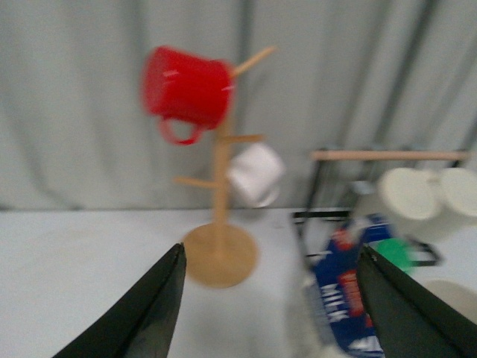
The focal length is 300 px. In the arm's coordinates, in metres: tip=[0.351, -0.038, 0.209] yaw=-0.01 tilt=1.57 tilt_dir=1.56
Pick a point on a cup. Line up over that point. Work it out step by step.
Cup: at (188, 87)
Where the gripper would land: below the image
Offset right in the image ≈ -0.055 m
Offset up in the image ≈ 0.201 m
Image right, in the arm's axes = (cos(yaw), sin(yaw)) = (cos(-0.01), sin(-0.01)) = (1.000, -0.010)
Image up, in the arm's axes = (-sin(yaw), cos(yaw)) = (0.010, 1.000)
Move = offset right × image right + offset up × image up = -0.055 × (1.000, -0.010) + 0.201 × (0.010, 1.000) = (-0.053, 0.202) m
Target = tip + move = (0.351, -0.038) + (-0.053, 0.202) = (0.298, 0.164) m
Distance to move = √((-0.053)² + 0.202²) = 0.209 m
Lined up before moving (within 0.02 m)? 0.209 ≥ 0.02, so no
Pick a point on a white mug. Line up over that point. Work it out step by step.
White mug: at (405, 198)
Where the gripper would land: below the image
Offset right in the image ≈ 0.215 m
Offset up in the image ≈ 0.241 m
Image right, in the arm's axes = (cos(yaw), sin(yaw)) = (cos(-0.01), sin(-0.01)) = (1.000, -0.010)
Image up, in the arm's axes = (-sin(yaw), cos(yaw)) = (0.010, 1.000)
Move = offset right × image right + offset up × image up = 0.215 × (1.000, -0.010) + 0.241 × (0.010, 1.000) = (0.217, 0.239) m
Target = tip + move = (0.351, -0.038) + (0.217, 0.239) = (0.568, 0.201) m
Distance to move = √(0.217² + 0.239²) = 0.323 m
Lined up before moving (within 0.02 m)? 0.323 ≥ 0.02, so no
